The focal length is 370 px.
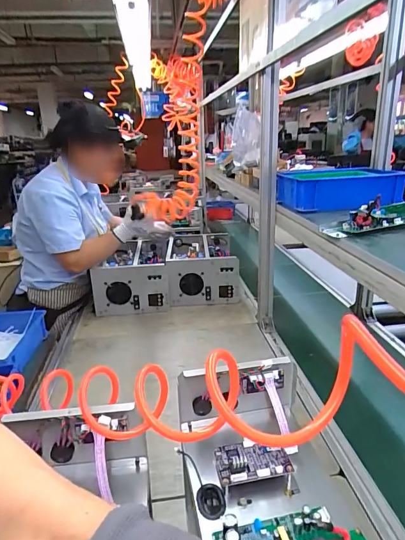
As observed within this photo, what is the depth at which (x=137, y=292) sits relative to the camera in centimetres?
132.0

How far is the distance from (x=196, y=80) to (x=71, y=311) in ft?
3.89

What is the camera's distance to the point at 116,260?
4.754 feet

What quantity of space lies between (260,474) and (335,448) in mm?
331

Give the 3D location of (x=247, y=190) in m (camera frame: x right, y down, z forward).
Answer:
(0.163, -0.287, 1.363)

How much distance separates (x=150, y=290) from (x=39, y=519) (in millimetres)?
1080

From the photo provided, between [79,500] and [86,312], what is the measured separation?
1164 mm

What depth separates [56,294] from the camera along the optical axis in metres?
1.33

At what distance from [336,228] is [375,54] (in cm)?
93.8

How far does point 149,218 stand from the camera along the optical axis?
114.0 centimetres

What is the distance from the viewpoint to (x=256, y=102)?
210.7cm

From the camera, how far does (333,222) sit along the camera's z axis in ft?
2.58

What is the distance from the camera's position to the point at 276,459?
0.49m

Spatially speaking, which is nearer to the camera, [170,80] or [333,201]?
[333,201]

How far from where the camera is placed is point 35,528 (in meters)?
0.25

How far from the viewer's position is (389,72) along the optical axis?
1.00m

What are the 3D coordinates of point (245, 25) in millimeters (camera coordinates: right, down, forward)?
(120, -683, 1049)

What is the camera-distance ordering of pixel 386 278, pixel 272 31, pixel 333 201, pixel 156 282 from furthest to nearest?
pixel 156 282 > pixel 333 201 > pixel 272 31 > pixel 386 278

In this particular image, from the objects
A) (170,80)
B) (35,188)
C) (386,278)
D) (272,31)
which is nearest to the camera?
(386,278)

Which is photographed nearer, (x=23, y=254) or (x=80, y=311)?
(x=23, y=254)

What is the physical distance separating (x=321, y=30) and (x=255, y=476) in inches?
26.78

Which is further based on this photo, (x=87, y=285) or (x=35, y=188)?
(x=87, y=285)

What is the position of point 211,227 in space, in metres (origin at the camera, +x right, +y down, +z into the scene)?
(0.062, -0.299, 2.639)
